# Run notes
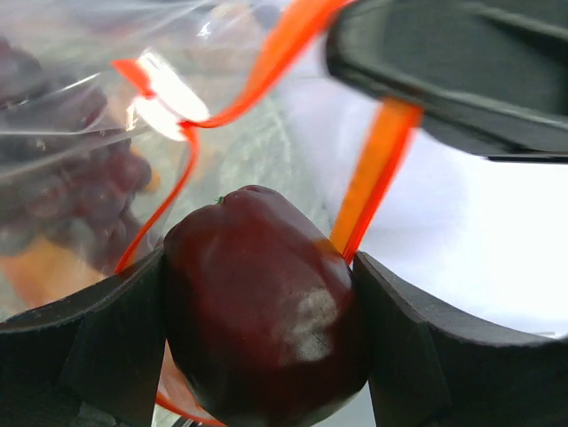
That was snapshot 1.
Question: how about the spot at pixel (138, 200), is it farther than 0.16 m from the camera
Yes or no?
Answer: yes

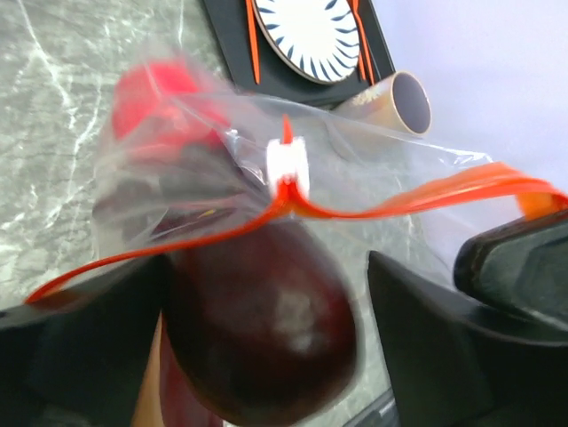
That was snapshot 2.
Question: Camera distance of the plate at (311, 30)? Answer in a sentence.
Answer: That's 0.508 m.

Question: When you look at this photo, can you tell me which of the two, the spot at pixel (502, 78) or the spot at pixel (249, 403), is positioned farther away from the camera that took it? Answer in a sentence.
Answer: The spot at pixel (502, 78) is further.

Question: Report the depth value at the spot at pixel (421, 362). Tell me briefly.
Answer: Close to 0.092 m.

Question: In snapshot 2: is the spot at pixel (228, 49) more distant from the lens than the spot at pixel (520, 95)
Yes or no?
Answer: no

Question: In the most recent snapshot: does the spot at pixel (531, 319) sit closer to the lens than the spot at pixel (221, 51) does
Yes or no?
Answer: yes

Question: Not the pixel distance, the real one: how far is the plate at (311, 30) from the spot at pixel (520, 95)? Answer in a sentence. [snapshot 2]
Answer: It's about 0.324 m.

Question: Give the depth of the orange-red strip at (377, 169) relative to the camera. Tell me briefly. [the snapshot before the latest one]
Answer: About 0.104 m.

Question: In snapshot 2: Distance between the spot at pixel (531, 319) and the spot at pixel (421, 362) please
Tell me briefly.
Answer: Roughly 0.029 m.

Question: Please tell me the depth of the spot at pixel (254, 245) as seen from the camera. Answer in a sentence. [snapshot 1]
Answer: The depth is 0.111 m.

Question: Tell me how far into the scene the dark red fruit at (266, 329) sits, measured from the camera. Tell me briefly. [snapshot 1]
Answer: Estimated at 0.102 m.

